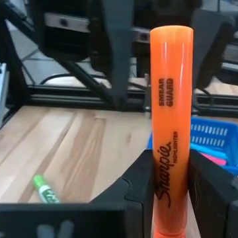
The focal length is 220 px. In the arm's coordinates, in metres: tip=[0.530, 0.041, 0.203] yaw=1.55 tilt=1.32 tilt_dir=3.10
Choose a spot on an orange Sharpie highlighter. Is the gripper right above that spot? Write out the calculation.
Orange Sharpie highlighter: pixel (170, 99)
Spot straight below the gripper: (170, 156)
Error right in the image ~ -0.005 m
Error up in the image ~ -0.004 m
Image right, in the arm's axes = (cos(yaw), sin(yaw)) = (cos(1.55), sin(1.55)) = (0.021, 1.000)
Image up, in the arm's axes = (-sin(yaw), cos(yaw)) = (-1.000, 0.021)
Move = error right * image right + error up * image up = -0.005 * (0.021, 1.000) + (-0.004) * (-1.000, 0.021) = (0.004, -0.005) m
New position = tip + move = (0.530, 0.041) + (0.004, -0.005) = (0.534, 0.036) m
Length of the move = sqrt(0.004**2 + (-0.005)**2) = 0.006 m
Lined up (within 0.02 m)? 0.006 < 0.02, so yes
